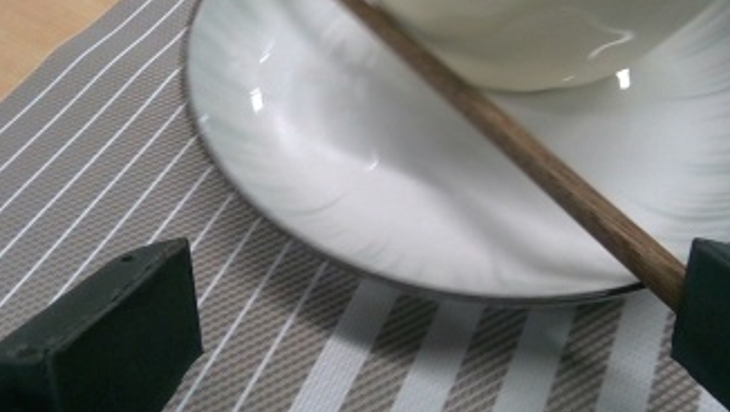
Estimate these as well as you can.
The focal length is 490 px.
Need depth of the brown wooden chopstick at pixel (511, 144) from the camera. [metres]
0.107
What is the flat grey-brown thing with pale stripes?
A woven placemat
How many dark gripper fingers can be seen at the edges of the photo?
Two gripper fingers can be seen.
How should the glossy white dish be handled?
Grip it gently by the rim and keep it level, since it looks breakable and has things resting on it.
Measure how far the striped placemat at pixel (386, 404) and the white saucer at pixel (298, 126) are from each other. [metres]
0.088
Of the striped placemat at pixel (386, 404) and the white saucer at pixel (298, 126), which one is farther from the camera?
white saucer
